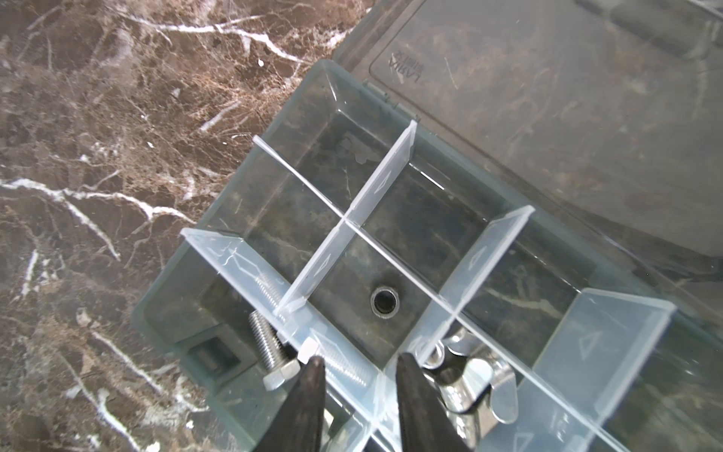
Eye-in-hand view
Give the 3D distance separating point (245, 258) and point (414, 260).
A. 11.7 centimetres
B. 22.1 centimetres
A. 11.7 centimetres
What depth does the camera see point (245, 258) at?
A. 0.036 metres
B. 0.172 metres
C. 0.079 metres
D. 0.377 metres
B. 0.172 metres
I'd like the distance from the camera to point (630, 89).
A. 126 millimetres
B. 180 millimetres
B. 180 millimetres
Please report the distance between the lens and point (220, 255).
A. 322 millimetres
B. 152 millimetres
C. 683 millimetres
B. 152 millimetres
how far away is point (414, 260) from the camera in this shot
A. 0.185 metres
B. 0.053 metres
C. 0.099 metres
A. 0.185 metres
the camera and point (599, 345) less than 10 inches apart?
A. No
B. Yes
B. Yes
